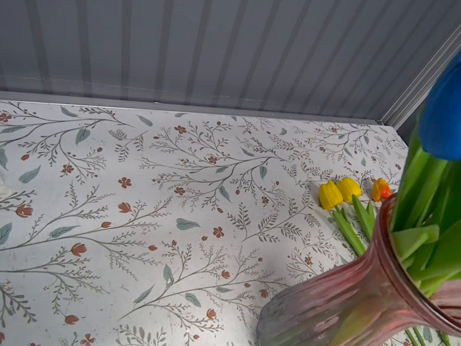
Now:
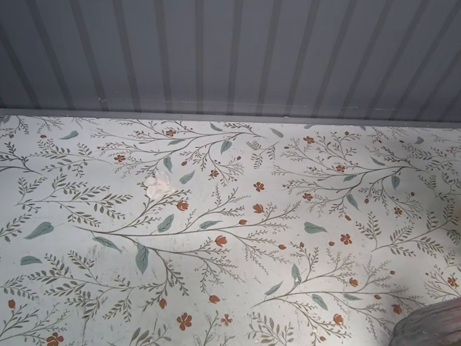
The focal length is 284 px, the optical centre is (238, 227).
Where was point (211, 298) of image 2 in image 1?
[68, 319]
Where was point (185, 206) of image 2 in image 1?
[28, 211]
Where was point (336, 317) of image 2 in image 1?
[209, 312]
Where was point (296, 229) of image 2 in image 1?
[168, 227]
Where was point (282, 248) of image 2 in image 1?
[153, 248]
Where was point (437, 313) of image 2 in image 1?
[293, 295]
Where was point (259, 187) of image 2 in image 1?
[125, 183]
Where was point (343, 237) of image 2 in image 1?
[215, 231]
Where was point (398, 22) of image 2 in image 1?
[255, 17]
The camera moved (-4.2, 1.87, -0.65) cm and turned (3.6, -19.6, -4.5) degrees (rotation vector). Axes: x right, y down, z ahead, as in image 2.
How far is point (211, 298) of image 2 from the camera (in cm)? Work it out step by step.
Same point in image 1: (68, 319)
Lens distortion: small, but non-square pixels can throw off triangulation
Estimated depth ≈ 32.4 cm
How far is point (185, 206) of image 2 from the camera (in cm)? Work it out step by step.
Same point in image 1: (28, 211)
Lens distortion: small
With the camera's turn undone = (28, 211) rotated by (-3.6, 19.6, 4.5) degrees = (153, 220)
Parallax in x = 153 − 185 = -32 px
Pixels from centre = 153 − 238 = -85 px
Depth = (focal length × move right − pixels from centre × move ahead) ÷ parallax = (284 × (-4.2) − (-85) × (-0.65)) ÷ (-32) = (-1192.8 − 55.25) ÷ (-32) = -1248.05 ÷ (-32) = 39.0 cm
